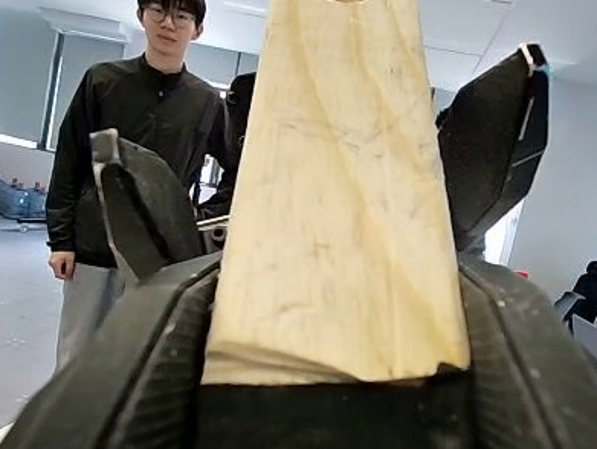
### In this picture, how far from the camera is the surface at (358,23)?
Around 0.100 m

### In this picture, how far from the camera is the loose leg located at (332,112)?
Around 0.088 m

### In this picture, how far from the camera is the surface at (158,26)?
Around 1.214 m

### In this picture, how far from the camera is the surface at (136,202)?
Around 0.120 m

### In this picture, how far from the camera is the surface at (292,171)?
Around 0.082 m

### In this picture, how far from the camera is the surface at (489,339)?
Around 0.064 m

